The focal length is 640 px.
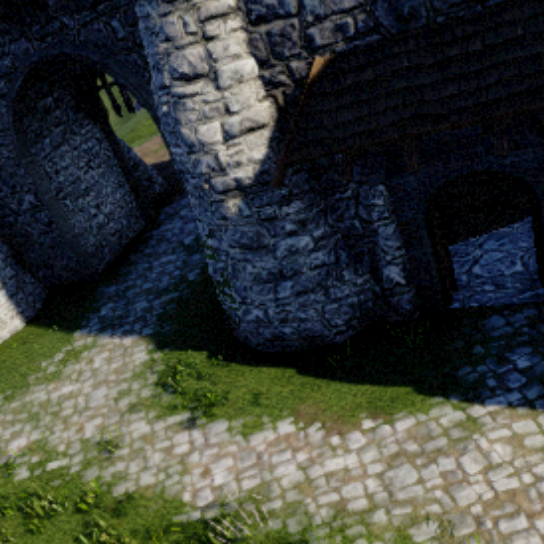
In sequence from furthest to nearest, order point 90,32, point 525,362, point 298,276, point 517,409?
point 90,32
point 298,276
point 525,362
point 517,409

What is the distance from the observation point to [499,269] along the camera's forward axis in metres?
13.6

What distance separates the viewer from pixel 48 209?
63.2 ft

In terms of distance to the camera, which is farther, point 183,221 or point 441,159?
point 183,221

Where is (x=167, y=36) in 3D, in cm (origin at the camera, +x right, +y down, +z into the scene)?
(-183, -396, 1135)

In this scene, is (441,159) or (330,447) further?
(441,159)

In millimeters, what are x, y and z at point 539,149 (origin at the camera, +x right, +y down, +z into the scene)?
(4267, -1883, 10828)

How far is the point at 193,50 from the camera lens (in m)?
11.4

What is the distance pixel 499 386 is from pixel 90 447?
8093 mm

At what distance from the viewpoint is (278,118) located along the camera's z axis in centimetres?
1191

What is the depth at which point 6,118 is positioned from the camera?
59.6 ft

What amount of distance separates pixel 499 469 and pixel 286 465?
3386mm

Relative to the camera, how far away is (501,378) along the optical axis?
10709mm

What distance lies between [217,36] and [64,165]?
1058cm

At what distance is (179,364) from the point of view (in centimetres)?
1449

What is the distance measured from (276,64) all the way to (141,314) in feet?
27.6

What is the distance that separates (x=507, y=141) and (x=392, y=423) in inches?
186

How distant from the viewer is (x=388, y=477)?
969cm

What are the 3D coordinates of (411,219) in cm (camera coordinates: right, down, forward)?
(256, -89, 1218)

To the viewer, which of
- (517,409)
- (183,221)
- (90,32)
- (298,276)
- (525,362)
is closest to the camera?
(517,409)

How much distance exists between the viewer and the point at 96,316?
18193 millimetres

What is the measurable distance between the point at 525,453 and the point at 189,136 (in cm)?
780
